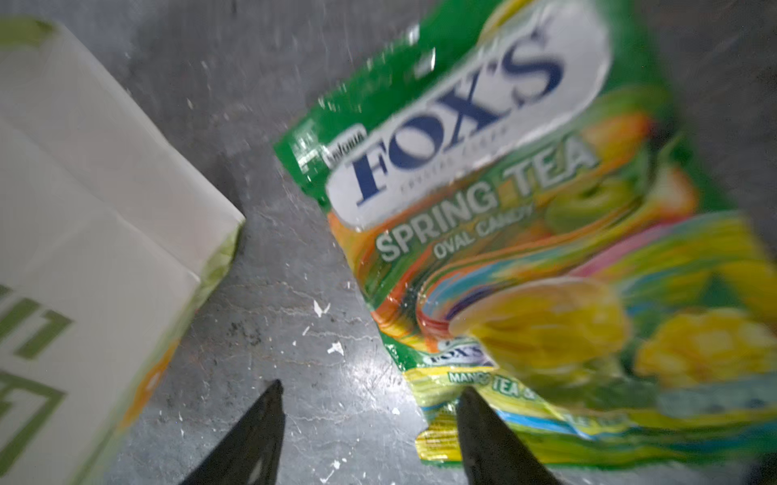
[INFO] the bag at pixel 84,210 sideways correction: 11.7 cm left
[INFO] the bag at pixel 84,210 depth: 11.2 cm
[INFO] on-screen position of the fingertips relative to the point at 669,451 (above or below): above
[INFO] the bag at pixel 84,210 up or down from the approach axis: up
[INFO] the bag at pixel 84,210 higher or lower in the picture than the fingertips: higher
